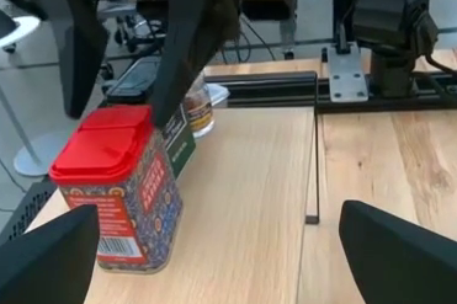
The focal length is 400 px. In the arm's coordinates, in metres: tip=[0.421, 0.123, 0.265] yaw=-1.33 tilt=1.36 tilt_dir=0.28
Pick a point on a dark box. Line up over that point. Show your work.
Dark box: at (180, 138)
Where the gripper would land: below the image
Gap right in the image ≈ -0.034 m
Gap up in the image ≈ 0.183 m
Image right, in the arm's axes = (cos(yaw), sin(yaw)) = (cos(-1.33), sin(-1.33)) = (0.238, -0.971)
Image up, in the arm's axes = (-sin(yaw), cos(yaw)) = (0.971, 0.238)
Move = gap right × image right + gap up × image up = -0.034 × (0.238, -0.971) + 0.183 × (0.971, 0.238) = (0.170, 0.077) m
Target = tip + move = (0.421, 0.123) + (0.170, 0.077) = (0.591, 0.200) m
Length of the move = √(0.170² + 0.077²) = 0.187 m
Lined up before the move (within 0.02 m)? 0.187 ≥ 0.02, so no
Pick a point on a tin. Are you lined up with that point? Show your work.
Tin: at (120, 192)
Where the gripper would land: below the image
Gap right in the image ≈ -0.056 m
Gap up in the image ≈ 0.080 m
Image right, in the arm's axes = (cos(yaw), sin(yaw)) = (cos(-1.33), sin(-1.33)) = (0.238, -0.971)
Image up, in the arm's axes = (-sin(yaw), cos(yaw)) = (0.971, 0.238)
Move = gap right × image right + gap up × image up = -0.056 × (0.238, -0.971) + 0.080 × (0.971, 0.238) = (0.064, 0.073) m
Target = tip + move = (0.421, 0.123) + (0.064, 0.073) = (0.485, 0.196) m
Length of the move = √(0.064² + 0.073²) = 0.097 m
Lined up (within 0.02 m)? 0.097 ≥ 0.02, so no
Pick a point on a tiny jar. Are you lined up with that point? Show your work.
Tiny jar: at (201, 108)
Where the gripper would land: below the image
Gap right in the image ≈ -0.017 m
Gap up in the image ≈ 0.221 m
Image right, in the arm's axes = (cos(yaw), sin(yaw)) = (cos(-1.33), sin(-1.33)) = (0.238, -0.971)
Image up, in the arm's axes = (-sin(yaw), cos(yaw)) = (0.971, 0.238)
Move = gap right × image right + gap up × image up = -0.017 × (0.238, -0.971) + 0.221 × (0.971, 0.238) = (0.211, 0.069) m
Target = tip + move = (0.421, 0.123) + (0.211, 0.069) = (0.632, 0.192) m
Length of the move = √(0.211² + 0.069²) = 0.222 m
Lined up (within 0.02 m)? 0.222 ≥ 0.02, so no
